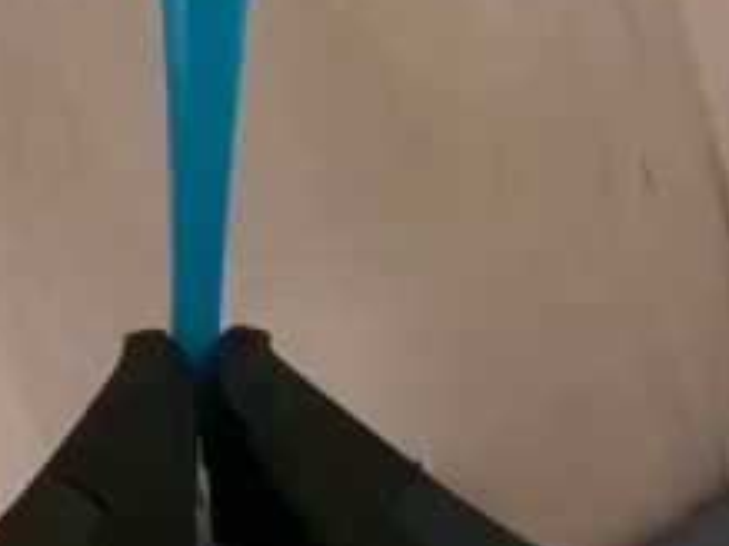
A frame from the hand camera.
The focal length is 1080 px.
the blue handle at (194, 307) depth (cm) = 10.1
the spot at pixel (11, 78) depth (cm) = 12.3
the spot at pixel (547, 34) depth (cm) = 13.2
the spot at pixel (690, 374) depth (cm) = 14.9
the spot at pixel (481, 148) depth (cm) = 13.5
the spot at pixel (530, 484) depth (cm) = 15.0
